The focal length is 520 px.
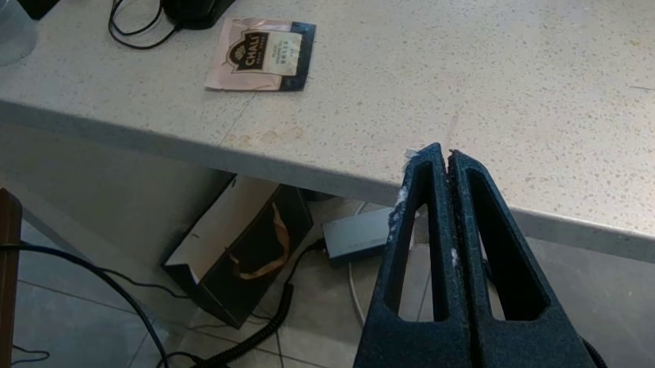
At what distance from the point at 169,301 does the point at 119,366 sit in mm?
242

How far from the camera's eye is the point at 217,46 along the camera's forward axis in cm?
49.8

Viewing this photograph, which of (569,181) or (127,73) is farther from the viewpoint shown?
(127,73)

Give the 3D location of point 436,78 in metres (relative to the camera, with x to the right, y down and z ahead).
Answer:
(0.099, -0.095, 0.453)

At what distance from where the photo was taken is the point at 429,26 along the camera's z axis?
0.493 m

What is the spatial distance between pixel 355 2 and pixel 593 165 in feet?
0.933

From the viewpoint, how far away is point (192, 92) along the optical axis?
0.476 meters

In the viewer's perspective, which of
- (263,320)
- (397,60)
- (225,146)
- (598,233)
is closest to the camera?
(598,233)

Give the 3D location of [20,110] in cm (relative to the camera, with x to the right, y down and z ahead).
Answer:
(-27.3, -6.6, 50.6)

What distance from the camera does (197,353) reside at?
121.3 cm

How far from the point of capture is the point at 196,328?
1.245m

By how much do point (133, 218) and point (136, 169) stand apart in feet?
0.317

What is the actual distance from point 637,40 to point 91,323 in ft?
4.237

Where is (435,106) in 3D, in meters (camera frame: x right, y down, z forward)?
(0.094, -0.067, 0.435)

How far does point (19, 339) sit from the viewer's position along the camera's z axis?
1326mm

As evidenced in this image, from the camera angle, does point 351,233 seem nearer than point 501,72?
No

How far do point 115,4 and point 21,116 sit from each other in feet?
0.464

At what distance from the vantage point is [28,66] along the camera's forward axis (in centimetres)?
52.1

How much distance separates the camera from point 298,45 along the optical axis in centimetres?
48.8

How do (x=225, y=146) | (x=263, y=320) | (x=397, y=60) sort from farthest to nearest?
(x=263, y=320), (x=397, y=60), (x=225, y=146)

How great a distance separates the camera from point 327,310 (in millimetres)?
1216

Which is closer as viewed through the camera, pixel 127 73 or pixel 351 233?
pixel 127 73

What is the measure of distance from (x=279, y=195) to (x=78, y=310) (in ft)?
1.988
